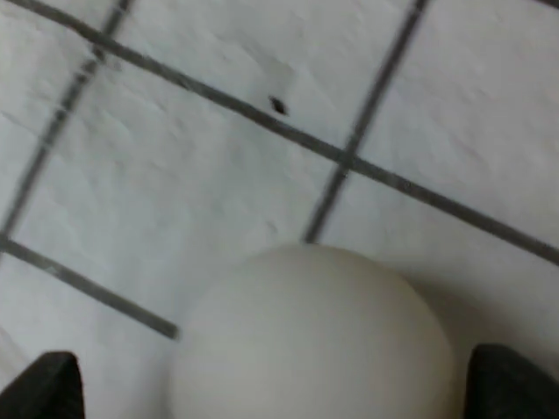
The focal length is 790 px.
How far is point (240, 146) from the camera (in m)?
0.139
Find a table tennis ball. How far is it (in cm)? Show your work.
Pixel: (315, 392)
Opposite edges: (171, 374), (454, 374)
Size in the image = 454 - 171 = 283 px
Physical size ~ 3.8 cm
Distance from the camera = focal length * physical size / size in the image = 790 * 3.8 / 283 = 10.6 cm
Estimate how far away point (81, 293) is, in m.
0.137
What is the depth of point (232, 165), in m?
0.138
